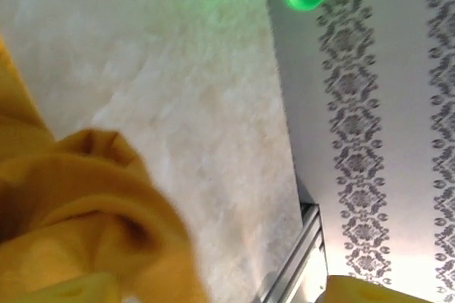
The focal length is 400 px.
Measured horizontally, which side edge of the photo is a longer distance from the cloth near (16,212): right or left?
Answer: Right.
Does dragging the cloth near (16,212) leftward take it away from the middle of the image?
Answer: Yes.
